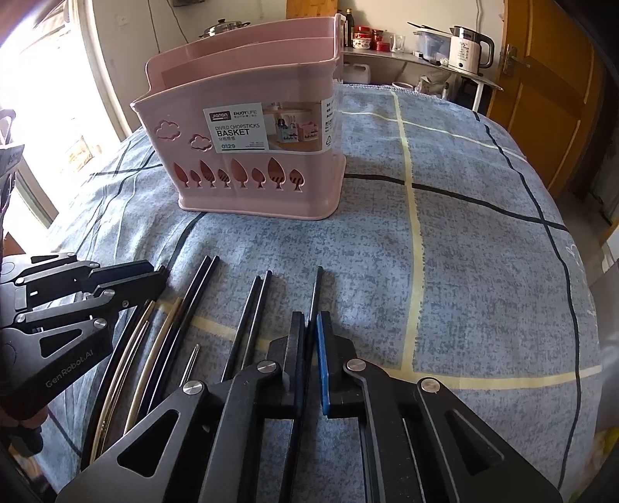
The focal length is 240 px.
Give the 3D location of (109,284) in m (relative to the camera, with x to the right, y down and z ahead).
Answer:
(-0.120, 0.015, 0.107)

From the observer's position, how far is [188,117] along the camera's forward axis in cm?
11.8

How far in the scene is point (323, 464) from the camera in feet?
0.273

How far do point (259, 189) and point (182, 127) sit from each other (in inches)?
2.90

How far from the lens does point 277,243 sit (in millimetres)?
160

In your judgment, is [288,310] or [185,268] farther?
[185,268]

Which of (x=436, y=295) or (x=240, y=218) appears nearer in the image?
(x=436, y=295)

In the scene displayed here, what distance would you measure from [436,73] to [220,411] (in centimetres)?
149.2

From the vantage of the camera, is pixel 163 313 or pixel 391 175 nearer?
pixel 163 313

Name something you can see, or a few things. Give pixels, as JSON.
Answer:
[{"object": "kettle", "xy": [468, 50]}]

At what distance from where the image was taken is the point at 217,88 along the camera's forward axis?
0.099 meters

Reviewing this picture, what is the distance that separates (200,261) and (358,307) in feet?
0.360

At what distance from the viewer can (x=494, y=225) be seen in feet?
0.508

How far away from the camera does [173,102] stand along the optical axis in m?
0.108

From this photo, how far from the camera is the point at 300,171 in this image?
0.479 feet

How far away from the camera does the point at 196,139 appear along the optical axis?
134 millimetres

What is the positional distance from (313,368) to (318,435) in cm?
3.6

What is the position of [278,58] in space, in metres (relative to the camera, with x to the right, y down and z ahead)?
(-0.019, -0.131, 0.112)
